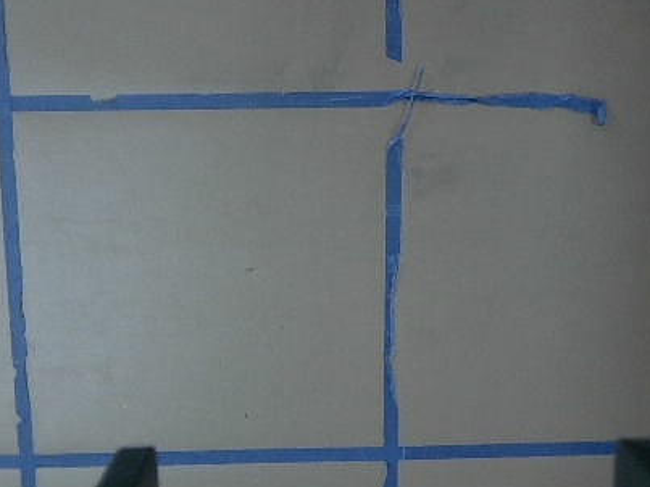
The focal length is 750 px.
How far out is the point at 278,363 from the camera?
0.515m

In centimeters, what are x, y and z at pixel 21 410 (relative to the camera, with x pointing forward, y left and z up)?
(52.0, 20.6, -11.3)

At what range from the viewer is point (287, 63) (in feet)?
1.542

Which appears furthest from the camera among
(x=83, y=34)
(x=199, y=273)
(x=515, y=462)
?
(x=515, y=462)

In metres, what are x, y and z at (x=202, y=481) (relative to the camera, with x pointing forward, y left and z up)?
(0.533, 0.085, -0.164)

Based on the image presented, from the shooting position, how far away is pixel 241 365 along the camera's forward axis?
1.690 feet

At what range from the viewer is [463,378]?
521 millimetres

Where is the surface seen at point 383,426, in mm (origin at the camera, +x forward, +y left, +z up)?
(527, -40, -126)

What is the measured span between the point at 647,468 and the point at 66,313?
434 mm

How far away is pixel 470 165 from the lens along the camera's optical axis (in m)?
0.488

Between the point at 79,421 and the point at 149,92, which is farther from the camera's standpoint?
the point at 79,421

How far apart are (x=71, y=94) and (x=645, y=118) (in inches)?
14.58

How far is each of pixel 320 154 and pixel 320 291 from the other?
92mm

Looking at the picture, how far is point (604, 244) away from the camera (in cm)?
50.2

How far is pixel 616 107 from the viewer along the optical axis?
48.2 centimetres

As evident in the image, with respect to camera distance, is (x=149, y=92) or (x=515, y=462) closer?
(x=149, y=92)

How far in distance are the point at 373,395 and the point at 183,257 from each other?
160 millimetres

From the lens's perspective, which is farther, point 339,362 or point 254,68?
point 339,362

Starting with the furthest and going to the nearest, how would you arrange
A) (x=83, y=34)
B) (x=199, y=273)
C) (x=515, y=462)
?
(x=515, y=462)
(x=199, y=273)
(x=83, y=34)

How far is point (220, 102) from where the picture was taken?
18.68 inches

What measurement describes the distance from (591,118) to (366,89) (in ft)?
0.484

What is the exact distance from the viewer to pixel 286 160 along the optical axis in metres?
0.484
